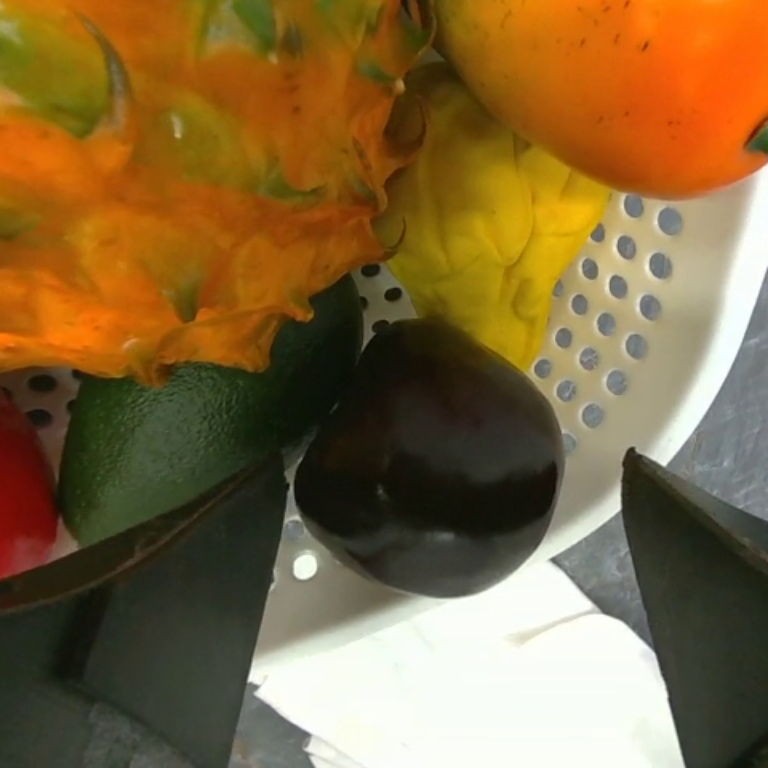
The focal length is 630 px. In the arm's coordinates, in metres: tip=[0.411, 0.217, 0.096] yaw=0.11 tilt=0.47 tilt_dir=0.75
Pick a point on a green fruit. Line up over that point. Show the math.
Green fruit: pixel (157, 447)
Spot straight below the gripper: (451, 472)
Gap right in the picture ≈ -0.064 m
Gap up in the picture ≈ 0.008 m
Picture right, in the arm's axes = (cos(yaw), sin(yaw)) = (cos(0.11), sin(0.11)) = (0.994, 0.110)
Picture up, in the arm's axes = (-sin(yaw), cos(yaw)) = (-0.110, 0.994)
Move = gap right × picture right + gap up × picture up = -0.064 × (0.994, 0.110) + 0.008 × (-0.110, 0.994) = (-0.064, 0.001) m
Goal = tip + move = (0.411, 0.217) + (-0.064, 0.001) = (0.347, 0.218) m
Distance to move = √((-0.064)² + 0.001²) = 0.064 m
Lined up before the move (within 0.02 m)? 0.064 ≥ 0.02, so no
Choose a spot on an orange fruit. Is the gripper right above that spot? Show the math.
Orange fruit: pixel (639, 80)
Spot straight below the gripper: (451, 472)
Gap right in the picture ≈ 0.017 m
Gap up in the picture ≈ 0.088 m
Picture right, in the arm's axes = (cos(yaw), sin(yaw)) = (cos(0.11), sin(0.11)) = (0.994, 0.110)
Picture up, in the arm's axes = (-sin(yaw), cos(yaw)) = (-0.110, 0.994)
Move = gap right × picture right + gap up × picture up = 0.017 × (0.994, 0.110) + 0.088 × (-0.110, 0.994) = (0.007, 0.089) m
Goal = tip + move = (0.411, 0.217) + (0.007, 0.089) = (0.418, 0.306) m
Distance to move = √(0.007² + 0.089²) = 0.089 m
Lined up (within 0.02 m)? 0.089 ≥ 0.02, so no
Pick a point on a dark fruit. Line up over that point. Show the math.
Dark fruit: pixel (423, 455)
Spot straight below the gripper: (451, 472)
Gap right in the picture ≈ -0.010 m
Gap up in the picture ≈ 0.016 m
Picture right, in the arm's axes = (cos(yaw), sin(yaw)) = (cos(0.11), sin(0.11)) = (0.994, 0.110)
Picture up, in the arm's axes = (-sin(yaw), cos(yaw)) = (-0.110, 0.994)
Move = gap right × picture right + gap up × picture up = -0.010 × (0.994, 0.110) + 0.016 × (-0.110, 0.994) = (-0.012, 0.015) m
Goal = tip + move = (0.411, 0.217) + (-0.012, 0.015) = (0.399, 0.232) m
Distance to move = √((-0.012)² + 0.015²) = 0.019 m
Lined up before the move (within 0.02 m)? 0.019 < 0.02, so yes
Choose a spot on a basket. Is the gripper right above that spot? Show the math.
Basket: pixel (680, 312)
Spot straight below the gripper: (451, 472)
Gap right in the picture ≈ 0.062 m
Gap up in the picture ≈ 0.028 m
Picture right, in the arm's axes = (cos(yaw), sin(yaw)) = (cos(0.11), sin(0.11)) = (0.994, 0.110)
Picture up, in the arm's axes = (-sin(yaw), cos(yaw)) = (-0.110, 0.994)
Move = gap right × picture right + gap up × picture up = 0.062 × (0.994, 0.110) + 0.028 × (-0.110, 0.994) = (0.059, 0.035) m
Goal = tip + move = (0.411, 0.217) + (0.059, 0.035) = (0.470, 0.252) m
Distance to move = √(0.059² + 0.035²) = 0.069 m
Lined up (within 0.02 m)? 0.069 ≥ 0.02, so no
